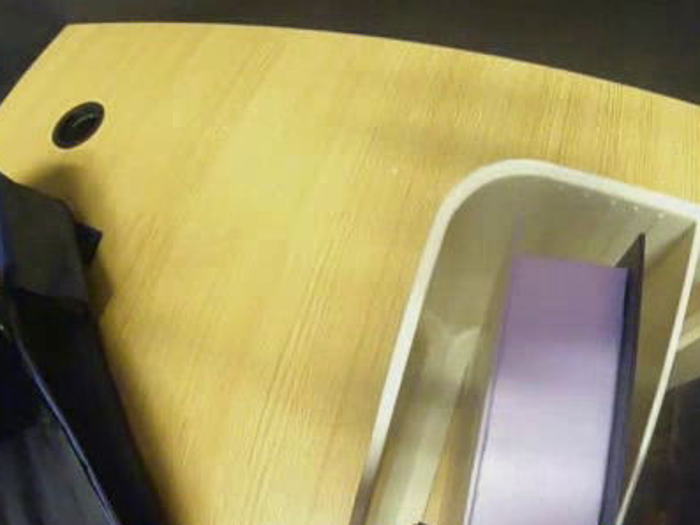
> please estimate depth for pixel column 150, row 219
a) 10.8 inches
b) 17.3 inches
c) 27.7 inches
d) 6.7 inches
b) 17.3 inches
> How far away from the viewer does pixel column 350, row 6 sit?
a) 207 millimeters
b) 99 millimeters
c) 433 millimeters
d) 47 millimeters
c) 433 millimeters
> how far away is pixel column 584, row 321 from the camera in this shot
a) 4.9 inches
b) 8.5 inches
a) 4.9 inches
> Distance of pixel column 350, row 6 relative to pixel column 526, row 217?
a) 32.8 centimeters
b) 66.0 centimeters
a) 32.8 centimeters
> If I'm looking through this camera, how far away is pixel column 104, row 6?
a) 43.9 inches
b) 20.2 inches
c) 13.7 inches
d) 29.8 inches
b) 20.2 inches
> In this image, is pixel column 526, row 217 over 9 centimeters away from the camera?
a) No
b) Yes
b) Yes
